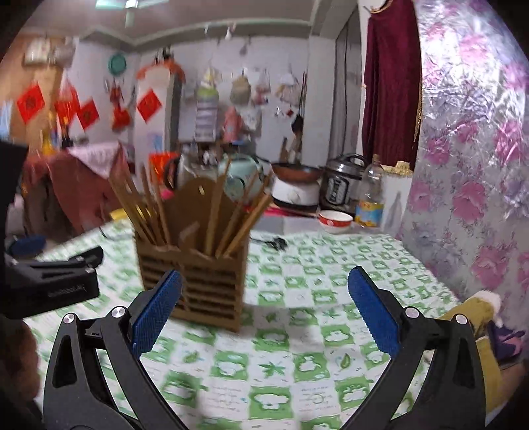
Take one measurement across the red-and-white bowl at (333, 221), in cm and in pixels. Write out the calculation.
Physical span: about 11.3 cm
Edge pixels: (318, 220), (351, 224)
Span in the image = sqrt((351 - 318)^2 + (224 - 220)^2) = 33 px
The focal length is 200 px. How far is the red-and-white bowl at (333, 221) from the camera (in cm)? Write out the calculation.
Depth = focal length * physical span / span in the image = 200 * 11.3 / 33 = 68.5 cm
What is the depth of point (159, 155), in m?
1.864
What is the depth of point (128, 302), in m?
0.249
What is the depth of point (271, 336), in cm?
23.7
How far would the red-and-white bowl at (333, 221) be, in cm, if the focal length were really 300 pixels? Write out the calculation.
Depth = focal length * physical span / span in the image = 300 * 11.3 / 33 = 102.7 cm
